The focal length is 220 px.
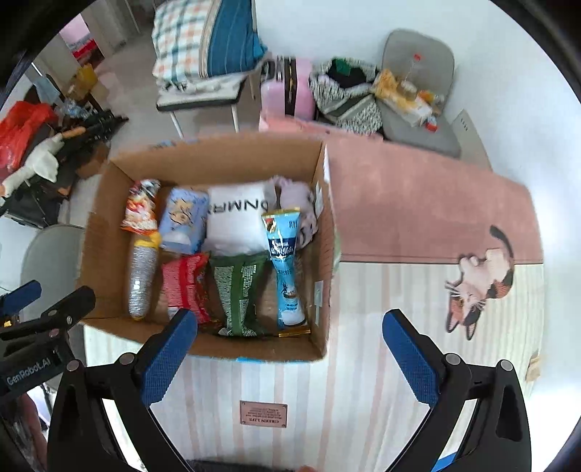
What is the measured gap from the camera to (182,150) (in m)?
0.257

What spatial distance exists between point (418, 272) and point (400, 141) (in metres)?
0.643

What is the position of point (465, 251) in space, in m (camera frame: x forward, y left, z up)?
(0.329, -0.339, -0.009)

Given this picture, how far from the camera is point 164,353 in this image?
2.95 inches

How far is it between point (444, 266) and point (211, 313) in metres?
0.386

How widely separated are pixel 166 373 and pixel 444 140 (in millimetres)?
1114

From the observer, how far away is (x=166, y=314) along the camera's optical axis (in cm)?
29.2

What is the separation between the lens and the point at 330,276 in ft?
0.692

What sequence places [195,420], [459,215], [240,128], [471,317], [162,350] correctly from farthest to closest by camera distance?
1. [240,128]
2. [459,215]
3. [471,317]
4. [195,420]
5. [162,350]

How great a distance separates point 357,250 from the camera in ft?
1.071

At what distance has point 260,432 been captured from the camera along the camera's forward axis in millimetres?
262

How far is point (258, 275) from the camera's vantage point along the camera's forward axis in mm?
266

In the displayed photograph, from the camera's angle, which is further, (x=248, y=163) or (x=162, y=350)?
(x=248, y=163)

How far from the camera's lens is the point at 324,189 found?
0.250 m

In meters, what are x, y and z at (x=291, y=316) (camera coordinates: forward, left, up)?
(0.273, -0.005, -0.088)

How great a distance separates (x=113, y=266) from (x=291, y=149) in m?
0.324

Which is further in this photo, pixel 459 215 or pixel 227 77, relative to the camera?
pixel 227 77

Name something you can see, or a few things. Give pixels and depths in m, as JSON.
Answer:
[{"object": "green packet", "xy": [238, 290], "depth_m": 0.250}, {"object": "silver scrubber", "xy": [141, 279], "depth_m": 0.264}, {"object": "pink case", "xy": [294, 91], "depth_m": 0.712}, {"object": "cluttered seat", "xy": [410, 94], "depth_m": 0.655}, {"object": "blue sachet", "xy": [287, 269], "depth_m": 0.252}, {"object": "open cardboard box", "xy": [326, 232], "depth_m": 0.237}]
